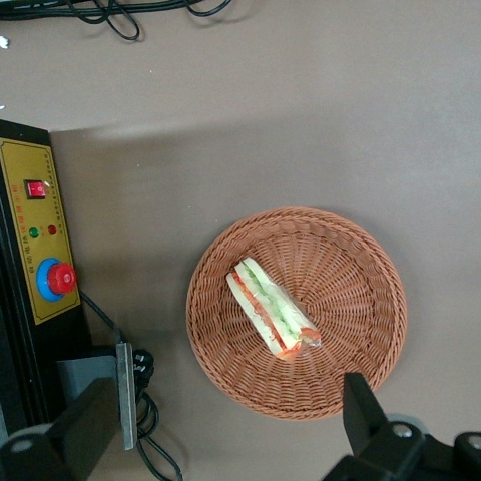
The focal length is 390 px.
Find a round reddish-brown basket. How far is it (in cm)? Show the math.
Pixel: (365, 302)
Edges: (203, 370), (387, 255)
Size in the image = sqrt((387 - 203)^2 + (370 - 255)^2) = 217 px
Actual size ≈ 29.3 cm
Depth = focal length * actual size / size in the image = 390 * 29.3 / 217 = 52.7 cm
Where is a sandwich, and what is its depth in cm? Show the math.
Pixel: (272, 314)
Edges: (252, 323), (290, 296)
Size in the image = sqrt((290 - 252)^2 + (323 - 296)^2) = 47 px
Actual size ≈ 5.7 cm
Depth = focal length * actual size / size in the image = 390 * 5.7 / 47 = 47.3 cm
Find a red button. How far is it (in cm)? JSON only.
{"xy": [62, 279], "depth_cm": 52.9}
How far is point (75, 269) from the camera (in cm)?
58.7
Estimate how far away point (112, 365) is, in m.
0.533
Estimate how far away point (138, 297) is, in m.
0.587
